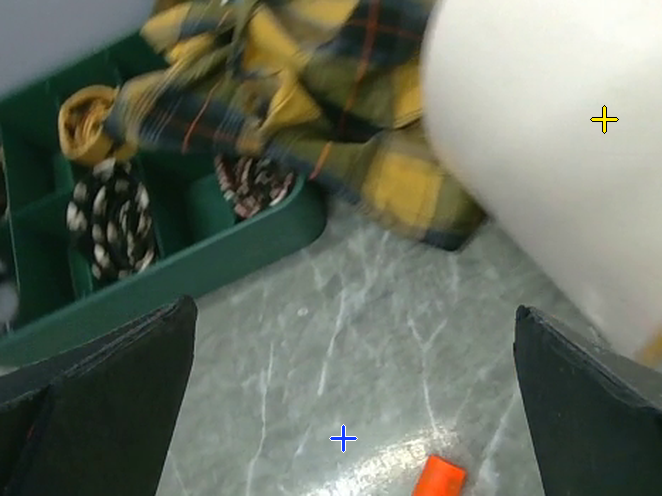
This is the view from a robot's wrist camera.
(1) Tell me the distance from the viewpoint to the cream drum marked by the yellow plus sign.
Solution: Approximately 19.9 centimetres.
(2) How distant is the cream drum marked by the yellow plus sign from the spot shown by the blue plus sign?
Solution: Approximately 28.5 centimetres.
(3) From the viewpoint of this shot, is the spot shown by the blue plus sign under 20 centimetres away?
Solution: No.
